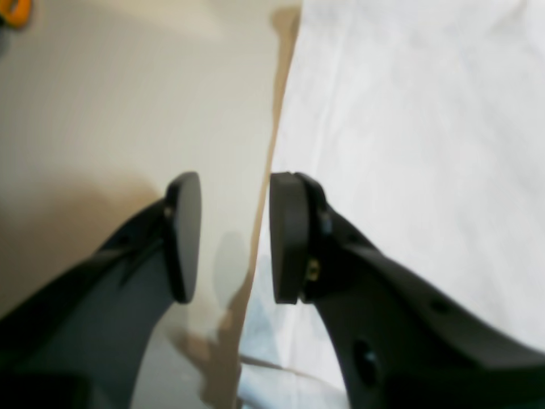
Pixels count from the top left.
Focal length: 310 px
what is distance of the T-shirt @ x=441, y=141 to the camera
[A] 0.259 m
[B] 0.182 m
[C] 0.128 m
B

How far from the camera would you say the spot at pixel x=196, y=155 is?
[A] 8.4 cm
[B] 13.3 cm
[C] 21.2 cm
C

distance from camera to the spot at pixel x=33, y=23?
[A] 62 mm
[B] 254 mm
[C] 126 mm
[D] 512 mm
B

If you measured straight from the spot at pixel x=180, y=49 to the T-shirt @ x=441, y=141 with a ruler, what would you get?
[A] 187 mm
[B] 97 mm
A

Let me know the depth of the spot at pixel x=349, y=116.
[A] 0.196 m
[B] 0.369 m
A

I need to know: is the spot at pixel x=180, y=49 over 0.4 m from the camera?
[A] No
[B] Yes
A

